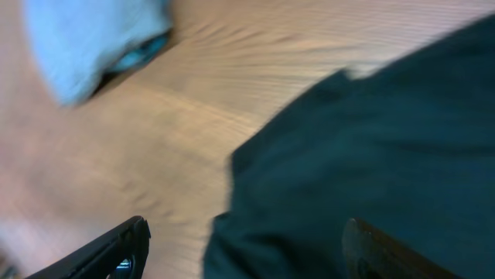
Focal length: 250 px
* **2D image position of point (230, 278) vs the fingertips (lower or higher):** Lower.
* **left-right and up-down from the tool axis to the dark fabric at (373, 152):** 137 millimetres right, 53 millimetres down.
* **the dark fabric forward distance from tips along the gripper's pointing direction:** 166 millimetres.
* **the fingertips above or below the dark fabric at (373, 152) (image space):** Below.
